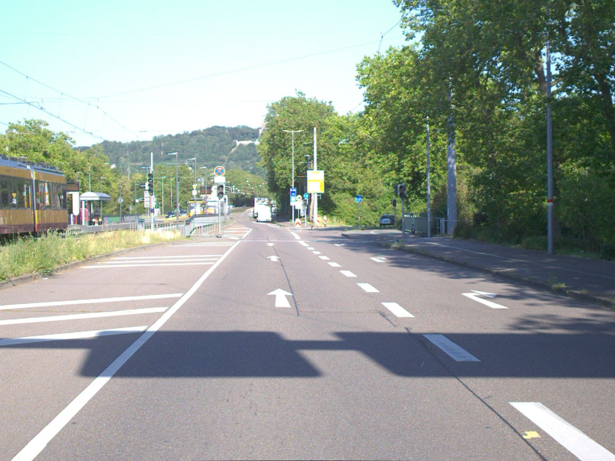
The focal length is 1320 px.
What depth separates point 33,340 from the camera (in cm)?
1503

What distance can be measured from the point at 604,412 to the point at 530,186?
4642 cm

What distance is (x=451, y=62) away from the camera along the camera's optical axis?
4649 cm

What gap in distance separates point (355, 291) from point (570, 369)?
1310 centimetres

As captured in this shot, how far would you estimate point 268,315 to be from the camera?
1971 cm

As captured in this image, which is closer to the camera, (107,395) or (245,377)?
(107,395)

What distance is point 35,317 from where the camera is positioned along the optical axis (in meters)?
18.1

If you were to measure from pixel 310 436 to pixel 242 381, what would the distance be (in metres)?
3.06

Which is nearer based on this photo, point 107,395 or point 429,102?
point 107,395

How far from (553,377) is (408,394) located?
2.03 m

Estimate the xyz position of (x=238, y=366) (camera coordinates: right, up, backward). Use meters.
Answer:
(-0.67, -1.32, -12.90)

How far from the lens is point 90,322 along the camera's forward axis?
58.3 feet

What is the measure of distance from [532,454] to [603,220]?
35.8 meters

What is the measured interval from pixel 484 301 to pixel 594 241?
20.9 meters

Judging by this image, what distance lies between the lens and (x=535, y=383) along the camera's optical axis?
39.3 feet

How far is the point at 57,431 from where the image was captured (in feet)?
29.2

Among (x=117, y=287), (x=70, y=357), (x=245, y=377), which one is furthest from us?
(x=117, y=287)

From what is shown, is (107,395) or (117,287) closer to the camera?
(107,395)

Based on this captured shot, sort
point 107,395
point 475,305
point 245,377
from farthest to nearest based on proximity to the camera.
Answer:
point 475,305 > point 245,377 > point 107,395

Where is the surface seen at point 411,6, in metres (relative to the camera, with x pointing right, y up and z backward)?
(4.53, 9.71, -57.46)

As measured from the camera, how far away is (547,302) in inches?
919

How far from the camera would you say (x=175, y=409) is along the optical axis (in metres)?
10.0

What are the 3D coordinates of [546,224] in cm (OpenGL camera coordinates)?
(887, 22, -4907)
